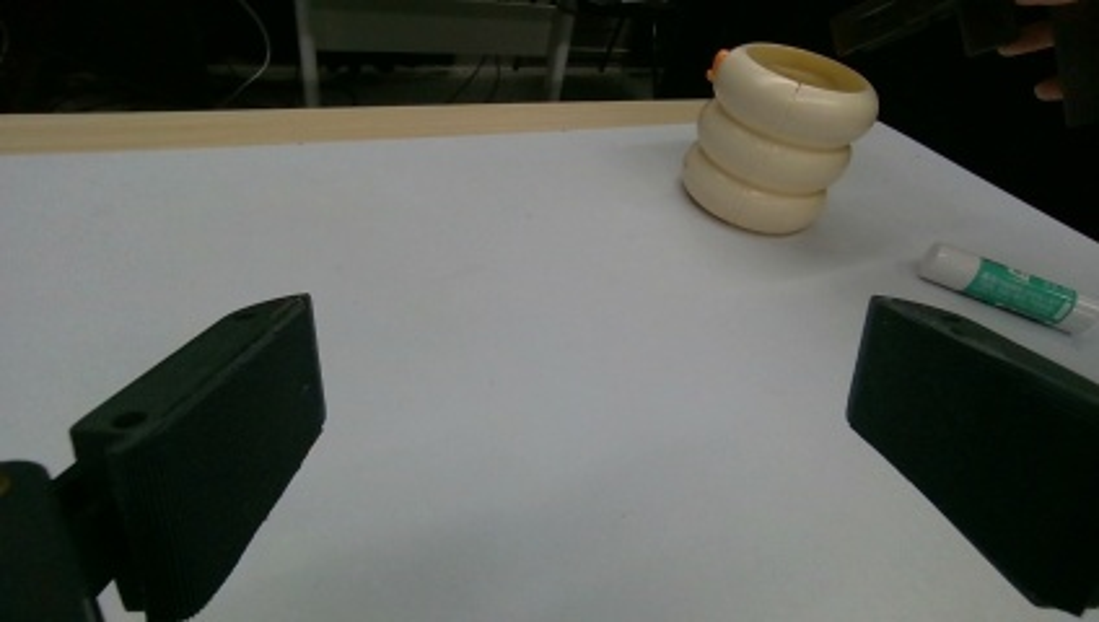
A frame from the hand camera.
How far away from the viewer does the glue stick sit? Looks like 14.0 inches.
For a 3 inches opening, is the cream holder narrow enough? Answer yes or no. no
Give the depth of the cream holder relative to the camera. It's roughly 12.9 inches from the lens.
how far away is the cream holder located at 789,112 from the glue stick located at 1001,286 Estimated: 7.2 inches.
